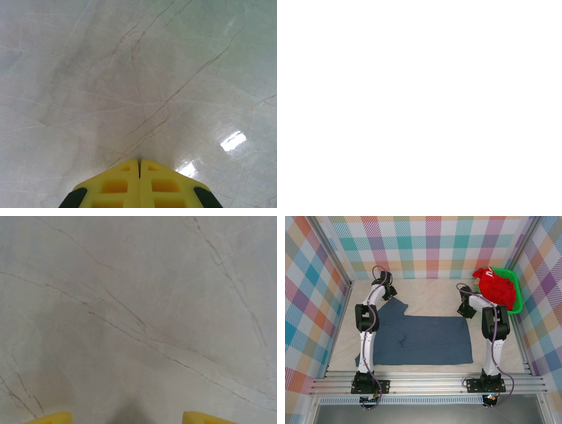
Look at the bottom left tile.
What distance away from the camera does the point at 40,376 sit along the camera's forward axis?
0.098 m

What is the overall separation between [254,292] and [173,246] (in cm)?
4.9

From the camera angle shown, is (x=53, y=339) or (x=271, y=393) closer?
(x=53, y=339)

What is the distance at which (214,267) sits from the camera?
0.121 m

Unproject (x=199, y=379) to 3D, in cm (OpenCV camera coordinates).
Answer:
(3.0, 2.9, 11.7)

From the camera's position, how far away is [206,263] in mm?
120

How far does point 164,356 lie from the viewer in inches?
4.44

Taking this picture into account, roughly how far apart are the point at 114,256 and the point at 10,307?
4.9 centimetres

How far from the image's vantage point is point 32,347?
0.097 metres

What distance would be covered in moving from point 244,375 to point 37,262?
0.373ft

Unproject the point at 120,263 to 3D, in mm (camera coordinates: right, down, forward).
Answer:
(-8, -25, 108)

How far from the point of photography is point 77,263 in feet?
0.338

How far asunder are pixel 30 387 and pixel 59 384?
0.012m

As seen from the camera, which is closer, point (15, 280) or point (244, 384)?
point (15, 280)

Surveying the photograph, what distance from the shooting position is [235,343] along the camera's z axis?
123 millimetres

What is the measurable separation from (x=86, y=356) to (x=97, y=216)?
6.1cm

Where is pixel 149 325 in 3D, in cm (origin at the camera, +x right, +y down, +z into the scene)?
(0.5, 0.2, 11.1)

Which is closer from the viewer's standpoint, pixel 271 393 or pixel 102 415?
pixel 102 415

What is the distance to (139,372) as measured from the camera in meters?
0.109

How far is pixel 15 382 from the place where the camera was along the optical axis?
95mm
